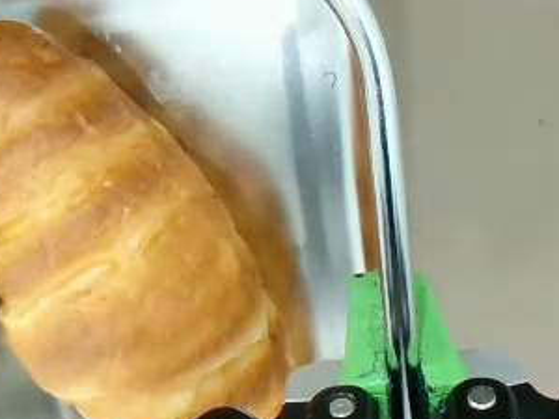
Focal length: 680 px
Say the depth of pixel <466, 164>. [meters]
0.326 meters
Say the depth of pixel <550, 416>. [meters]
0.100 meters
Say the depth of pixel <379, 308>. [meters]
0.136 meters
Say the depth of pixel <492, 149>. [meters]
0.320 meters
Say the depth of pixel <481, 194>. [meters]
0.330 meters
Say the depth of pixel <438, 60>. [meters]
0.310 meters
